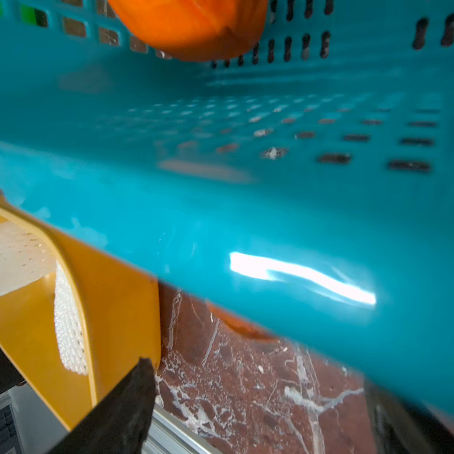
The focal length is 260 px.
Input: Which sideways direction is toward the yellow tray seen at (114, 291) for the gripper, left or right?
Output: Left.
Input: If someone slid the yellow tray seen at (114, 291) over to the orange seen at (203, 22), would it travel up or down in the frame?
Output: Up.
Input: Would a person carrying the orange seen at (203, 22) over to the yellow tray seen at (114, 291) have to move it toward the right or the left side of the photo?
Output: Left.
